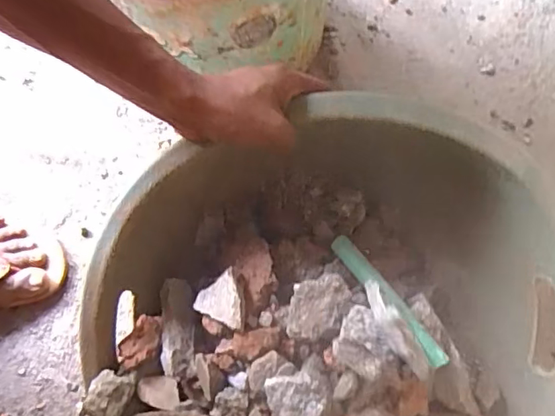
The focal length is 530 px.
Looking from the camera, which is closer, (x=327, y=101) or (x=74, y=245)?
(x=327, y=101)

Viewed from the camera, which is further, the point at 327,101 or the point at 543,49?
the point at 543,49

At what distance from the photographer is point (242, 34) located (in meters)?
0.523

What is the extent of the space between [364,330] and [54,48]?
1.024 ft

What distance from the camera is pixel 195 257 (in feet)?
1.772

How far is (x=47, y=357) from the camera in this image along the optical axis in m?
0.539

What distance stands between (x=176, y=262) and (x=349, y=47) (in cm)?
36.2

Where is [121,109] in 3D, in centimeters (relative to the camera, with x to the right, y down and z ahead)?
(-19.3, -12.2, 65.0)

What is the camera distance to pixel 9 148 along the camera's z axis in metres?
0.625

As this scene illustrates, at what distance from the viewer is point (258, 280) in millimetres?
477

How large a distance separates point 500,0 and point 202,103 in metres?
0.505

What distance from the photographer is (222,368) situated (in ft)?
1.493

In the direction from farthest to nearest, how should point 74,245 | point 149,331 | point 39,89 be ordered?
point 39,89 → point 74,245 → point 149,331

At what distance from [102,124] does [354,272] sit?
36.6cm

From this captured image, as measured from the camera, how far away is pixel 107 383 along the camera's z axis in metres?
0.453

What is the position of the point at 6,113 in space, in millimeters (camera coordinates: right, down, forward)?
(-334, -116, 646)

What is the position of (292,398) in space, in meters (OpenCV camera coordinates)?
(0.012, 0.149, 0.416)

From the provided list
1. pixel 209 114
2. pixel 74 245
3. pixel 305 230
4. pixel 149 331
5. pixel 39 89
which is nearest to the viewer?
pixel 209 114

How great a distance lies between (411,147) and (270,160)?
0.142 metres

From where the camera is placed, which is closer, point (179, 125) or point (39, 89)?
point (179, 125)

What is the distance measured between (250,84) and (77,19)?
130mm

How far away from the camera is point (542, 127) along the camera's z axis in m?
0.633

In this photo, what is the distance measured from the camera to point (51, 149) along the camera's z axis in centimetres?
62.4
